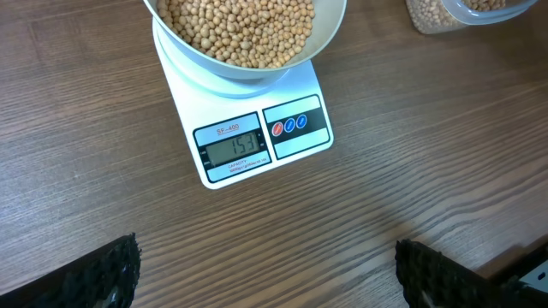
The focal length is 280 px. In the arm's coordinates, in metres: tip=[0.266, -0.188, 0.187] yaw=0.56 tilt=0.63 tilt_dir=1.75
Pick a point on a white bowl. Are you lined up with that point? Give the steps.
White bowl: at (324, 20)
Where the gripper would land if it went straight down: (223, 210)
Error right in the picture: about 0.078 m
Error up in the picture: about 0.175 m
Picture right, in the arm's axes = (cos(yaw), sin(yaw)) = (cos(0.56), sin(0.56)) = (0.847, 0.531)
Picture up, in the arm's axes = (-sin(yaw), cos(yaw)) = (-0.531, 0.847)
Move = error right * picture right + error up * picture up = 0.078 * (0.847, 0.531) + 0.175 * (-0.531, 0.847) = (-0.027, 0.190) m
Target = tip + move = (0.266, -0.188) + (-0.027, 0.190) = (0.239, 0.002) m
Distance to move = sqrt((-0.027)^2 + 0.190^2) = 0.192 m
Lined up (within 0.02 m)? 0.192 >= 0.02, so no
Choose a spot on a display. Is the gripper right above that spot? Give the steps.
Display: at (235, 148)
Where the gripper would land if it went straight down: (223, 210)
Error right in the picture: about 0.008 m
Error up in the picture: about 0.062 m
Picture right, in the arm's axes = (cos(yaw), sin(yaw)) = (cos(0.56), sin(0.56)) = (0.847, 0.531)
Picture up, in the arm's axes = (-sin(yaw), cos(yaw)) = (-0.531, 0.847)
Move = error right * picture right + error up * picture up = 0.008 * (0.847, 0.531) + 0.062 * (-0.531, 0.847) = (-0.026, 0.057) m
Target = tip + move = (0.266, -0.188) + (-0.026, 0.057) = (0.240, -0.131) m
Distance to move = sqrt((-0.026)^2 + 0.057^2) = 0.063 m
Lined up (within 0.02 m)? 0.063 >= 0.02, so no
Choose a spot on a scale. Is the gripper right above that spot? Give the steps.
Scale: at (255, 122)
Where the gripper would land if it went straight down: (223, 210)
Error right in the picture: about 0.028 m
Error up in the picture: about 0.090 m
Picture right, in the arm's axes = (cos(yaw), sin(yaw)) = (cos(0.56), sin(0.56)) = (0.847, 0.531)
Picture up, in the arm's axes = (-sin(yaw), cos(yaw)) = (-0.531, 0.847)
Move = error right * picture right + error up * picture up = 0.028 * (0.847, 0.531) + 0.090 * (-0.531, 0.847) = (-0.024, 0.091) m
Target = tip + move = (0.266, -0.188) + (-0.024, 0.091) = (0.242, -0.097) m
Distance to move = sqrt((-0.024)^2 + 0.091^2) = 0.094 m
Lined up (within 0.02 m)? 0.094 >= 0.02, so no
